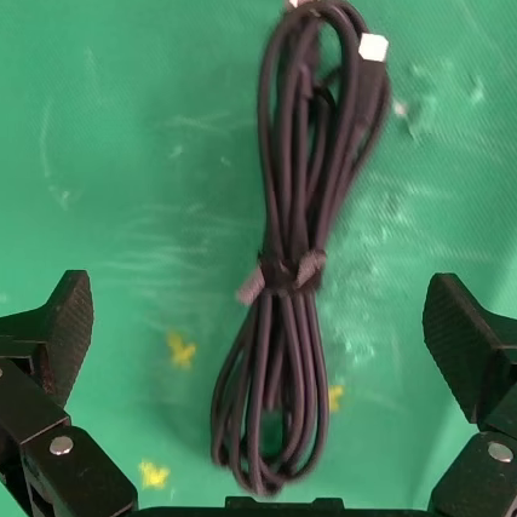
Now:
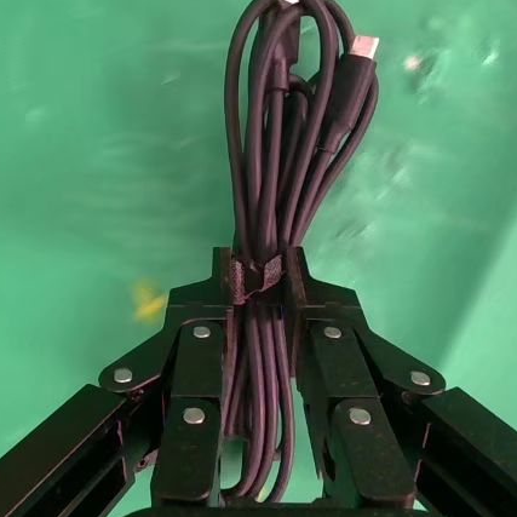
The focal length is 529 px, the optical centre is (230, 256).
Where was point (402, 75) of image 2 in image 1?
[395, 121]
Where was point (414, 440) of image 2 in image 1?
on the gripper
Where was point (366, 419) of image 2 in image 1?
on the gripper
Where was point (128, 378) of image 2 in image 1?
on the gripper
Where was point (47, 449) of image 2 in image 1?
on the gripper
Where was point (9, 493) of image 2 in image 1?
on the gripper
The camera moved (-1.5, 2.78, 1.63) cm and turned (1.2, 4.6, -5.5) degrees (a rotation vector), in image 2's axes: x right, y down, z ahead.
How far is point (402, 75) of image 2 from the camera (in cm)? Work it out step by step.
In image 1: (395, 121)
Lens distortion: small
Corrected for the turn = (395, 121) rotated by (-1.2, -4.6, 5.5) degrees = (360, 150)
Shift in y = 150 - 75 = 75 px
Pixels from centre = 150 - 256 = -106 px
Depth = (focal length * move down - pixels from centre * move ahead) / shift = (529 * 2.78 - (-106) * 1.63) / 75 = (1470.62 - (-172.78)) / 75 = 1643.4 / 75 = 21.9 cm
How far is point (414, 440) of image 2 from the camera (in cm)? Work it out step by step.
In image 1: it moves with the camera, so can't triangulate
Depth by eye: about 10.4 cm
